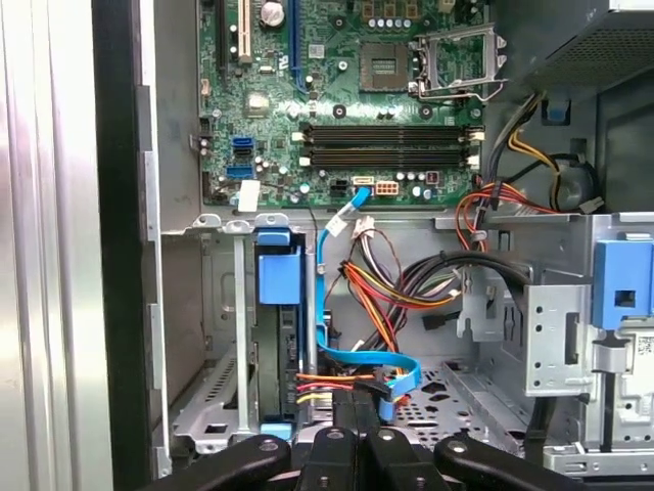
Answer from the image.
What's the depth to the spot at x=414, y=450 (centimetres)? About 10.3 centimetres.
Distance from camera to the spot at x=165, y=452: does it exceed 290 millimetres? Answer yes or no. No.
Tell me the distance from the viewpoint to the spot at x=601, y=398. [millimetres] About 219 millimetres.
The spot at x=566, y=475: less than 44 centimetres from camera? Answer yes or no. Yes.
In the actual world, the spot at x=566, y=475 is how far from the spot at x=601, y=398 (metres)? About 0.045 metres.
